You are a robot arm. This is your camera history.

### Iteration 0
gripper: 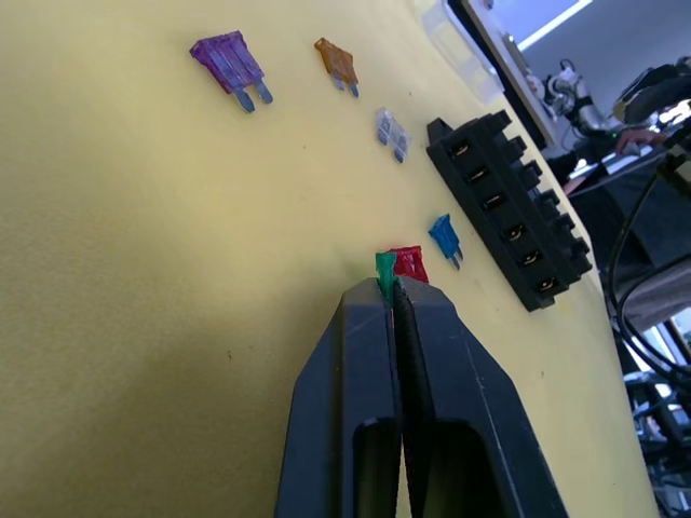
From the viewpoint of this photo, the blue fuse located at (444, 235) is 0.178 metres away.
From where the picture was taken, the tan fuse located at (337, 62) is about 0.177 metres away.
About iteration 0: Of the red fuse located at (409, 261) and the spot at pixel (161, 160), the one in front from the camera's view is the spot at pixel (161, 160).
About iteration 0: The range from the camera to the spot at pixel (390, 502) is 0.061 metres.

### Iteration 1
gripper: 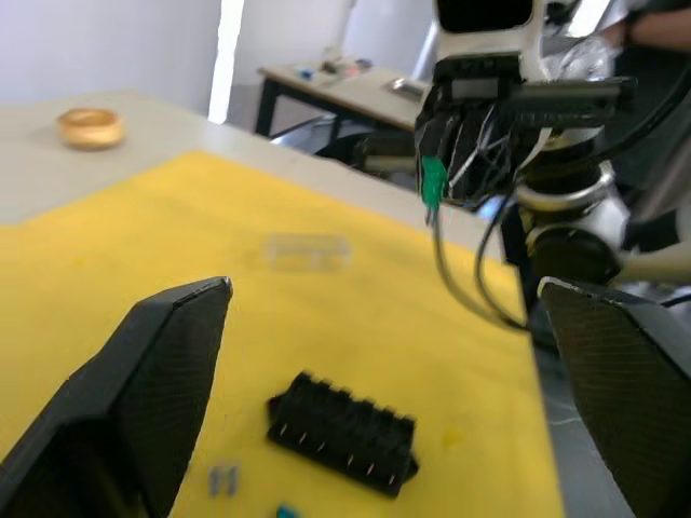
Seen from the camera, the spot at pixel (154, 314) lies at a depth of 0.071 metres.
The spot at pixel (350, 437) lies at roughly 0.253 metres from the camera.

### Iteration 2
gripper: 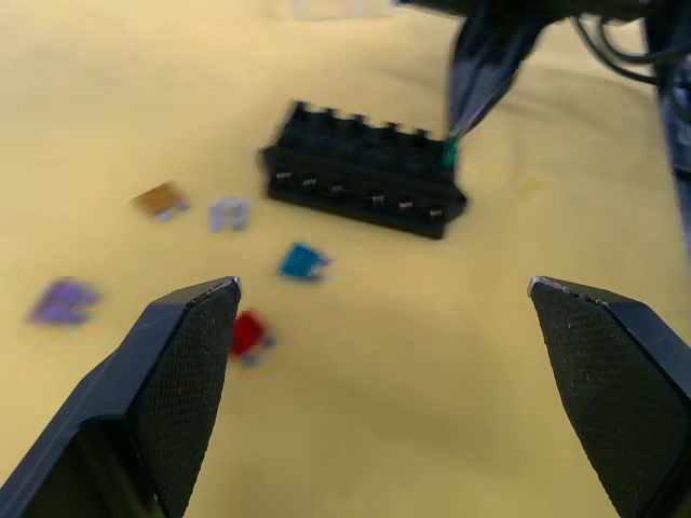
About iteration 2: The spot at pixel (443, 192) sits 0.196 metres from the camera.

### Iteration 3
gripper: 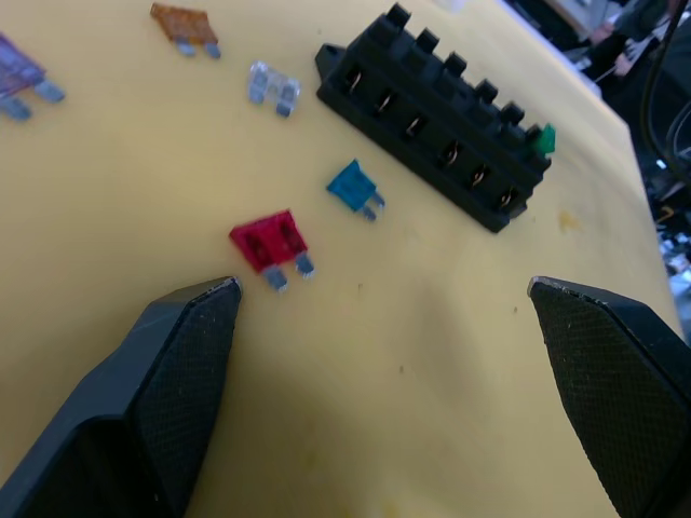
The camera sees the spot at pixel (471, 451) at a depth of 0.107 metres.
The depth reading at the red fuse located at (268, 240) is 0.109 metres.
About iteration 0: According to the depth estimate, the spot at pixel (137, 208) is 0.082 metres from the camera.
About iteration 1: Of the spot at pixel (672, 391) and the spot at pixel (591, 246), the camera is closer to the spot at pixel (672, 391).
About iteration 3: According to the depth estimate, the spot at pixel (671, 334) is 0.067 metres from the camera.
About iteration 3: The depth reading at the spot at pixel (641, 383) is 0.063 metres.
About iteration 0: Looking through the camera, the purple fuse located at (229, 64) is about 0.117 metres away.
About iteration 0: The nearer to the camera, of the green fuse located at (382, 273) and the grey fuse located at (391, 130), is the green fuse.
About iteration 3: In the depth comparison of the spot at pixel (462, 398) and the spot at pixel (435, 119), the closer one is the spot at pixel (462, 398).
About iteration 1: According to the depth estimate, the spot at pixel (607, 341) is 0.076 metres from the camera.
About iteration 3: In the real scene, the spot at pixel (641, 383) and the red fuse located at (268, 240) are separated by 0.083 metres, point to point.
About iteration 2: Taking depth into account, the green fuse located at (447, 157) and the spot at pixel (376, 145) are 0.035 metres apart.
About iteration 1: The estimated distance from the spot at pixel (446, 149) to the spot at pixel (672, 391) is 0.131 metres.
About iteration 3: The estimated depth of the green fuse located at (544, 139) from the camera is 0.164 metres.
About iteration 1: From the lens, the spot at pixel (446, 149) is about 0.176 metres away.
